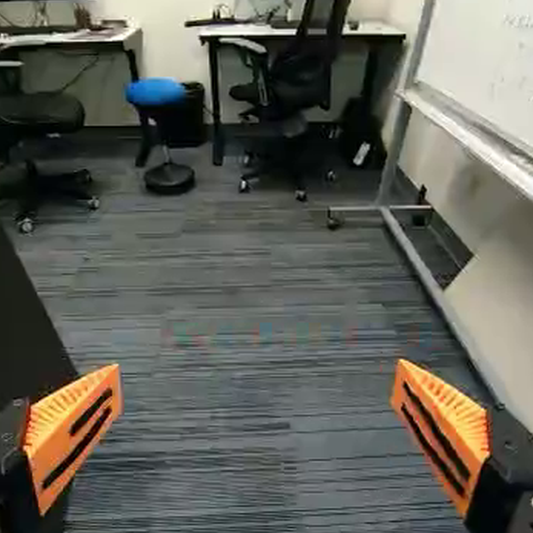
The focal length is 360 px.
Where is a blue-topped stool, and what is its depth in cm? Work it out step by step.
Pixel: (171, 103)
Edge pixels: (165, 79), (165, 194)
Span in the image = 194 - 79 = 115 px
Actual span: about 60.9 cm
Depth = focal length * actual span / span in the image = 360 * 60.9 / 115 = 190.6 cm
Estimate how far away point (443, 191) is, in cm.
181.0
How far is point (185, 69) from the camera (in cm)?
268.4
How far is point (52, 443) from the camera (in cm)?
13.1
